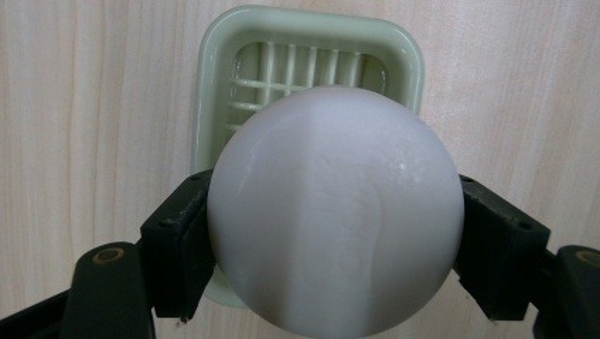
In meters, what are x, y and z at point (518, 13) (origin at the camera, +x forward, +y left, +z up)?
(0.136, -0.097, 0.070)

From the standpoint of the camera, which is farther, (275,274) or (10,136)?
(10,136)

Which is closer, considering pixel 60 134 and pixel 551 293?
pixel 551 293

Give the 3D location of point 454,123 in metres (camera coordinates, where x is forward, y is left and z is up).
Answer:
(0.146, -0.074, 0.022)

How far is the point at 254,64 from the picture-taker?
0.13 m

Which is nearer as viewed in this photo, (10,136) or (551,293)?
(551,293)

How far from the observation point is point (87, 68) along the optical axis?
5.83 inches

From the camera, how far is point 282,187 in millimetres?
69

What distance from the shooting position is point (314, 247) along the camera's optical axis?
0.07 meters

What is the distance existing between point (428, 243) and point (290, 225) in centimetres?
3.2

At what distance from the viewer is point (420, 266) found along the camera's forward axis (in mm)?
71

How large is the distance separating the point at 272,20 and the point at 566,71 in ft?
0.44

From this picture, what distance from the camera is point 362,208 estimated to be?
6.8cm

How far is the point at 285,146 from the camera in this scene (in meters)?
0.07

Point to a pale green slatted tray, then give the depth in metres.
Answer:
[212,106], 0.118 metres

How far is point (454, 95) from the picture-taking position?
14.3cm

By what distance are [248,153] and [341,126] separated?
22 millimetres

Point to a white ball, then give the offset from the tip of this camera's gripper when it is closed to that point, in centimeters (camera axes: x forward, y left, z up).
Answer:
(337,212), offset (-4.5, 0.1, -0.2)

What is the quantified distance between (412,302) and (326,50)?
9.6cm
